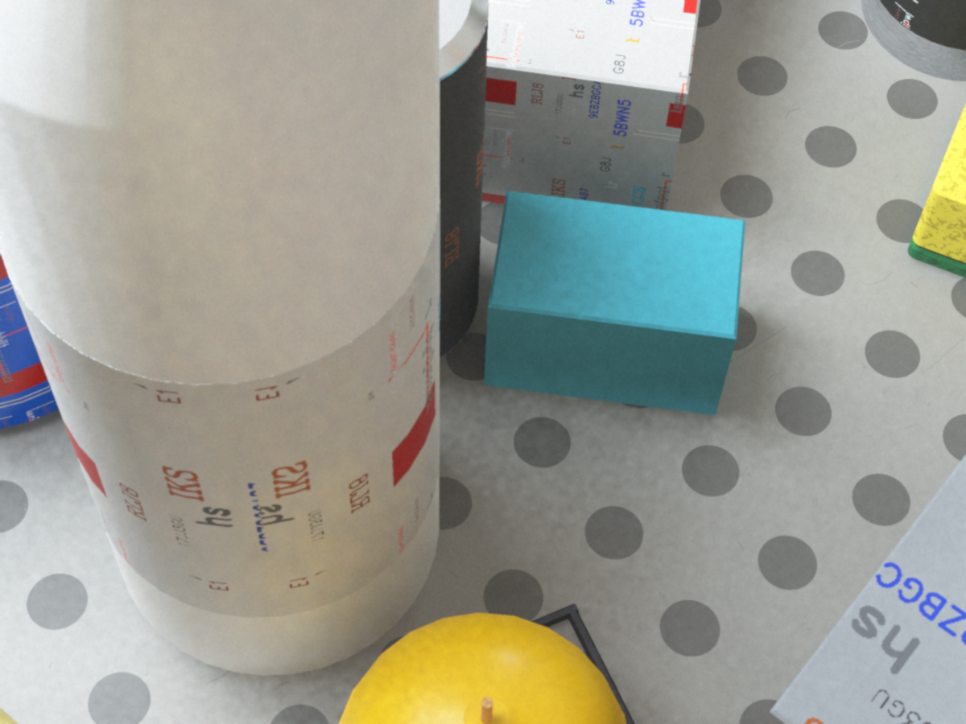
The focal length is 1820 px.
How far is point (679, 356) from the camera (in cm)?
49.1
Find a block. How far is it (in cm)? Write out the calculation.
Location: (613, 302)
Edges: (491, 287), (737, 318)
Span in the image = sqrt((737 - 491)^2 + (318 - 287)^2) = 248 px
True span ≈ 6.6 cm
Depth = focal length * true span / span in the image = 1820 * 6.6 / 248 = 48.4 cm
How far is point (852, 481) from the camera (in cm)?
50.7
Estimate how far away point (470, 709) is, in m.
0.404
